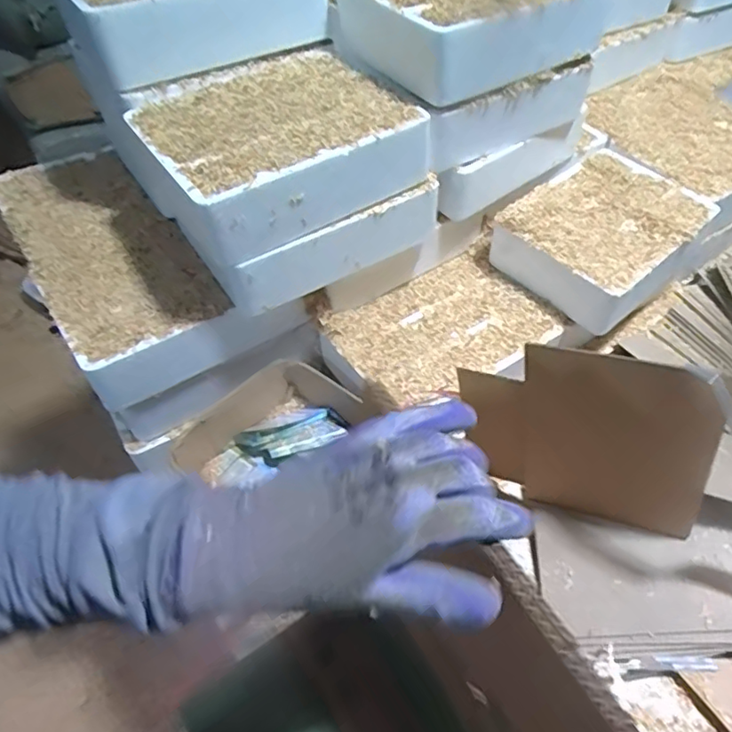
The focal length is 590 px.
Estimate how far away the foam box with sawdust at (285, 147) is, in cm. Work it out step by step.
Edge pixels: (152, 198), (393, 92)
Actual span: about 26.3 cm
Span in the image = sqrt((393 - 152)^2 + (198 - 92)^2) = 263 px
Depth = focal length * actual span / span in the image = 590 * 26.3 / 263 = 59.0 cm
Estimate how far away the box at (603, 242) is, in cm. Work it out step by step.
Edge pixels: (532, 189), (668, 282)
Actual span: about 21.2 cm
Span in the image = sqrt((668 - 532)^2 + (282 - 189)^2) = 165 px
Depth = focal length * actual span / span in the image = 590 * 21.2 / 165 = 75.8 cm
